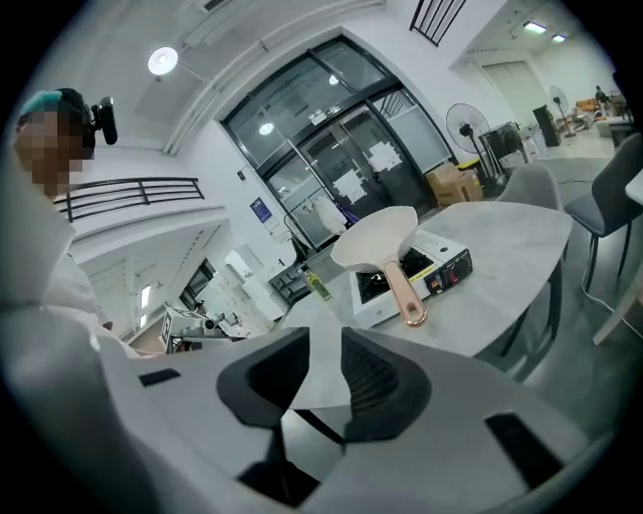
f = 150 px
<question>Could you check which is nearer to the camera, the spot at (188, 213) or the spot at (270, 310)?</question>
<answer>The spot at (188, 213).</answer>
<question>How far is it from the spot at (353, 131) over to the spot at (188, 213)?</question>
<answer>Approx. 334 cm.</answer>
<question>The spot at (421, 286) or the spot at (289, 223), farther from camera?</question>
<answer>The spot at (289, 223).</answer>
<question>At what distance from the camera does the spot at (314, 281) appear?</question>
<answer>Approx. 68 cm.</answer>
